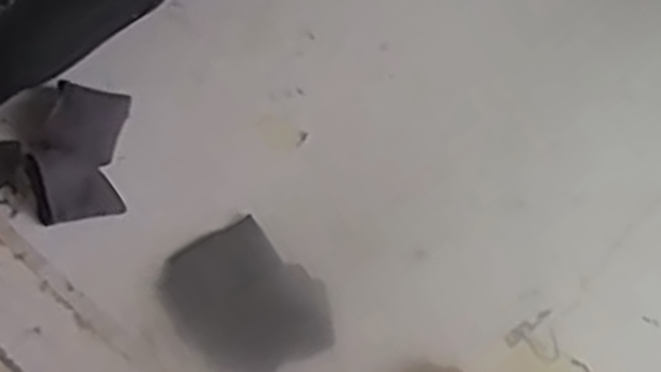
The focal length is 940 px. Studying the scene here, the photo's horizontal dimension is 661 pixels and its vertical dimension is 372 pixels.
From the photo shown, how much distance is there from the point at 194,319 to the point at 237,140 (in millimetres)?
97

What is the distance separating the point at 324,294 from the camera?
45.3 cm

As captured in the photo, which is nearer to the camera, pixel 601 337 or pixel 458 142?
pixel 601 337

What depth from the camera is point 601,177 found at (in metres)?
0.478

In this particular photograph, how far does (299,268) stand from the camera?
0.464m

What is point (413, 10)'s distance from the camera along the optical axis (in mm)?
531

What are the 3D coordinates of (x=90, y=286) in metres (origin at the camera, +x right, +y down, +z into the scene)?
(-0.116, 0.049, 0.462)

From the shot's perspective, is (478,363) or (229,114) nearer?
(478,363)

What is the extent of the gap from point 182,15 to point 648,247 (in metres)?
0.280

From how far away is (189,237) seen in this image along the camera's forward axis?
0.472 metres

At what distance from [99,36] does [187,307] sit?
0.512 ft

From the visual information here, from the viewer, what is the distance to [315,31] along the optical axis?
525mm

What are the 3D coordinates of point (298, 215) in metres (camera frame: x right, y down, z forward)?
(-0.016, 0.015, 0.475)

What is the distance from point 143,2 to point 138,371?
197 mm

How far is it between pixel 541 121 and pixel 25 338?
11.07 inches

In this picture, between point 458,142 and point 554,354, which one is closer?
point 554,354

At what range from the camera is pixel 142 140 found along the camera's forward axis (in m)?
0.497

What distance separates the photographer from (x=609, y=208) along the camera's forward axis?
0.468 meters

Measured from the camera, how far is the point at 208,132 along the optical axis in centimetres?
49.6

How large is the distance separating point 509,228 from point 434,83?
0.312 ft

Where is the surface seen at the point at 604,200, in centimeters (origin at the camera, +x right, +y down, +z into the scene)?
(13.9, 0.7, 47.0)
